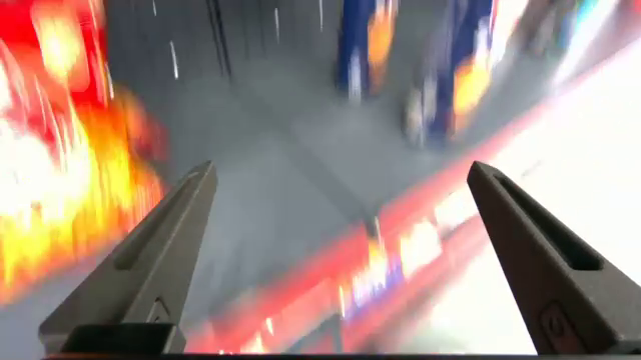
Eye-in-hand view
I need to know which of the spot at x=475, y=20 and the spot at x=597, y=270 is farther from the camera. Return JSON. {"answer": "spot at x=475, y=20"}
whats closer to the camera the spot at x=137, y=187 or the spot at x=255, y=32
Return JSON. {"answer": "spot at x=137, y=187"}
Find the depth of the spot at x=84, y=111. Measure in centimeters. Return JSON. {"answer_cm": 24.1}
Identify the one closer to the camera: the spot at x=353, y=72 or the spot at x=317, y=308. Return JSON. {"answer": "spot at x=317, y=308"}
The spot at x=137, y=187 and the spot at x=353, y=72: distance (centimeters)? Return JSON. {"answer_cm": 27.0}
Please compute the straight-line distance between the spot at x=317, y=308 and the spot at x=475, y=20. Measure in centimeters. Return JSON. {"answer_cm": 26.7}
